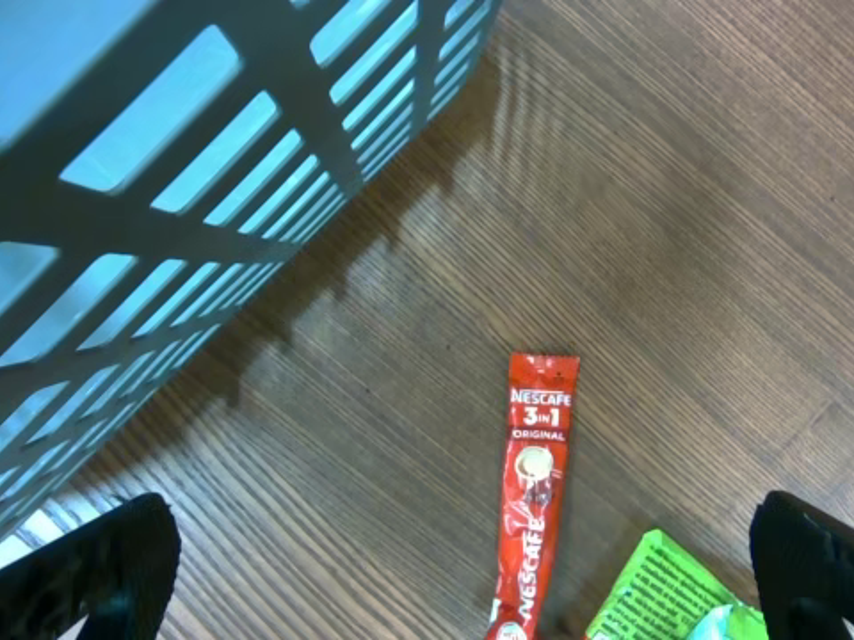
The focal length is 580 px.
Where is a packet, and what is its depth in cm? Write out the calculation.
Location: (543, 374)
Endpoints: (502, 495), (560, 500)
Span in the image = √((560 − 502)² + (500 − 495)²) = 58 px
Real span ≈ 2.9 cm
Distance = focal length × real span / span in the image = 580 × 2.9 / 58 = 29.0 cm
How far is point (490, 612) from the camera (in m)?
0.293
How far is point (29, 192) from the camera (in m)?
0.083
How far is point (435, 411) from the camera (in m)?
0.290
